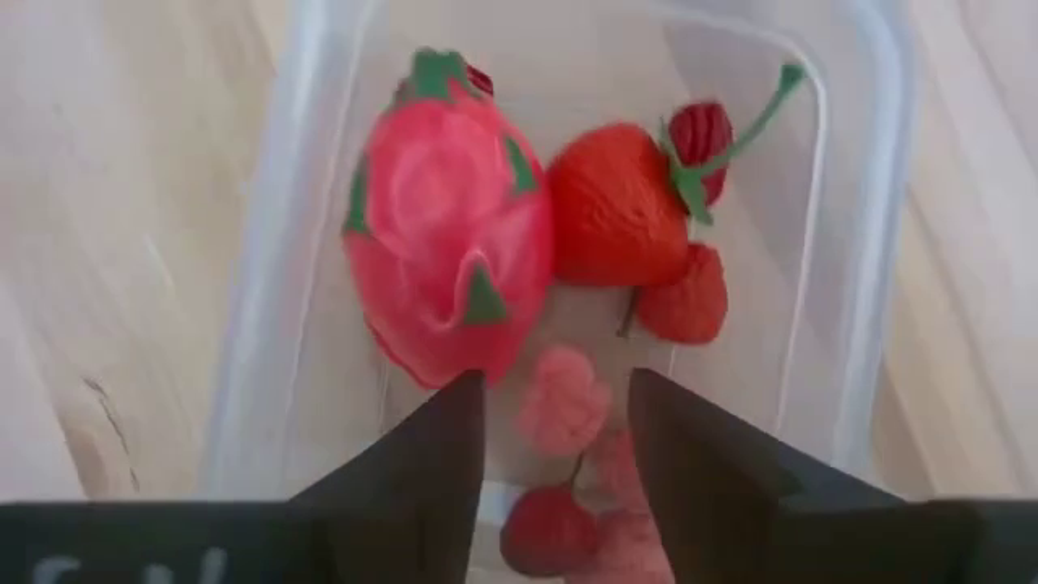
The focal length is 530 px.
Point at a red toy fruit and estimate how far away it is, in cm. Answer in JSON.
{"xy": [448, 218], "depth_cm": 10.2}
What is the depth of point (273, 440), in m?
0.149
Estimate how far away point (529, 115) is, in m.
0.152
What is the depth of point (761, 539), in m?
0.060
